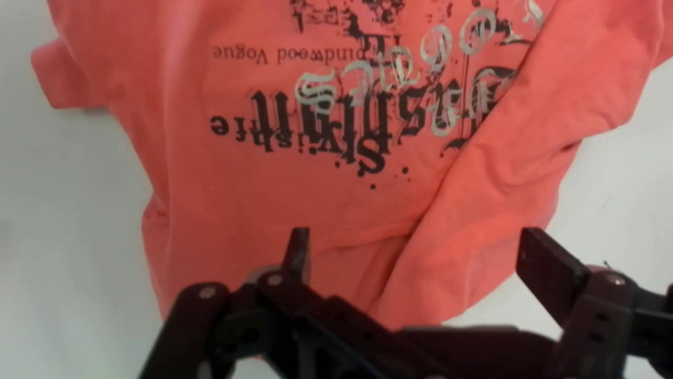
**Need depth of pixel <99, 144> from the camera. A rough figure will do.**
10 inches

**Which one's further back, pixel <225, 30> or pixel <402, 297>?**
pixel <402, 297>

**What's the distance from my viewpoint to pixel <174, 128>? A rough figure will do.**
9 inches

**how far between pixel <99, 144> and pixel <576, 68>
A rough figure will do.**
12 inches

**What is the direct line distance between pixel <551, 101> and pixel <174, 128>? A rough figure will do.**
9 inches

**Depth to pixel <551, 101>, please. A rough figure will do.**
9 inches

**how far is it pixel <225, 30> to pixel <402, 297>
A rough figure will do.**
8 inches

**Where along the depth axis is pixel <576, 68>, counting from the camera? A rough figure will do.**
9 inches

